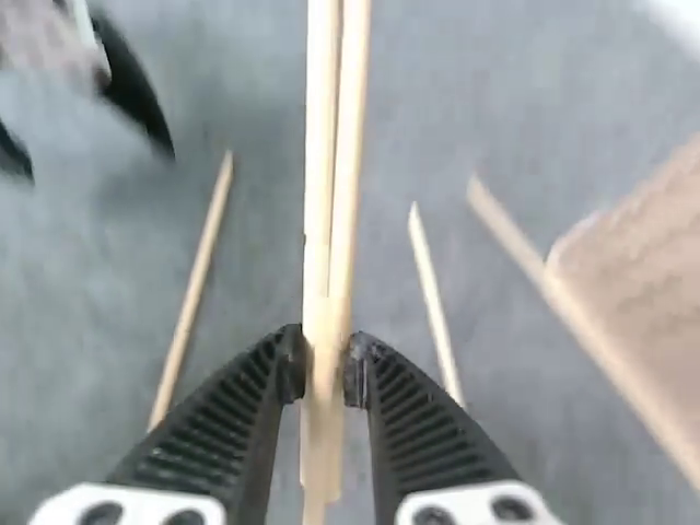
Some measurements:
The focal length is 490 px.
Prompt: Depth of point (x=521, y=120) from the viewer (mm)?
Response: 306 millimeters

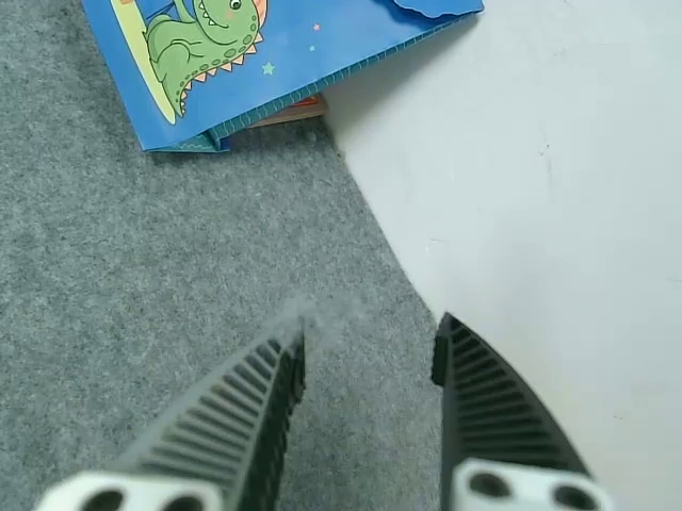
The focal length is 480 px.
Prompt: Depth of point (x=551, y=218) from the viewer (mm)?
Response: 378 millimeters

